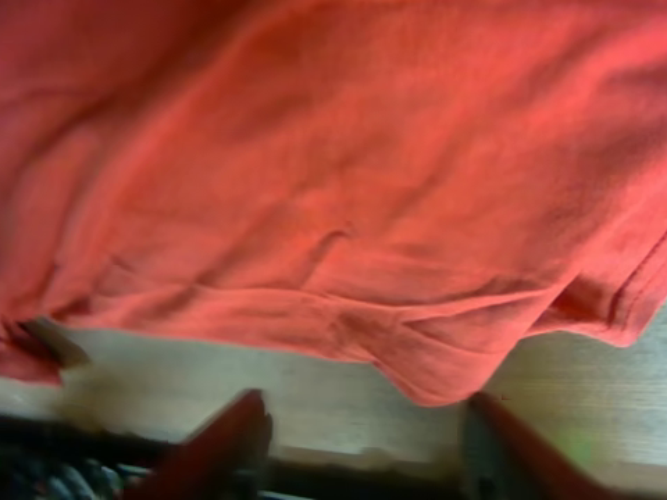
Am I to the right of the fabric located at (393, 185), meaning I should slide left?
no

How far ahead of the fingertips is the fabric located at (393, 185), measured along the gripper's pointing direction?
Around 0.10 meters to go.

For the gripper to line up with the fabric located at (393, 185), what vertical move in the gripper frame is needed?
Estimate: 0.02 meters up.

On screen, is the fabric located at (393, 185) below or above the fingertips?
In the camera image, the fabric located at (393, 185) is above the fingertips.

